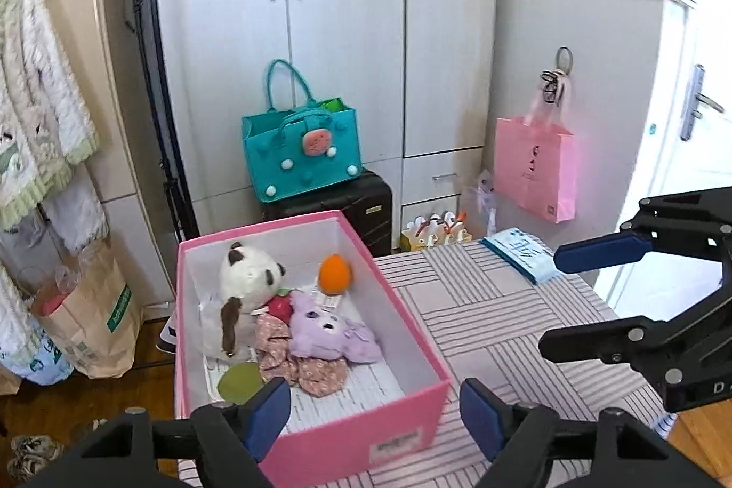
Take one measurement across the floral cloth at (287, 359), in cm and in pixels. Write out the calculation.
True size: about 9.8 cm
Edges: (256, 340), (338, 390)
Size in pixels = sqrt((338 - 256)^2 + (390 - 340)^2) = 96 px
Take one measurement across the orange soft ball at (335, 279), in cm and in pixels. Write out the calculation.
True size: about 5.1 cm
Edges: (335, 254), (335, 296)
Size in pixels = 296 - 254 = 42 px
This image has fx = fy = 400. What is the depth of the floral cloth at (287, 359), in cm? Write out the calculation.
Depth = focal length * true size / size in pixels = 400 * 9.8 / 96 = 40.8 cm
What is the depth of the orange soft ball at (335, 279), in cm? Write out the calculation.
Depth = focal length * true size / size in pixels = 400 * 5.1 / 42 = 48.6 cm
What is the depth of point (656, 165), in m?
0.791
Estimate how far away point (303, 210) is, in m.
0.996
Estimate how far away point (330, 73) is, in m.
1.007
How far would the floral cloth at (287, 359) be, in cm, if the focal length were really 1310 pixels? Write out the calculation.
Depth = focal length * true size / size in pixels = 1310 * 9.8 / 96 = 133.7 cm
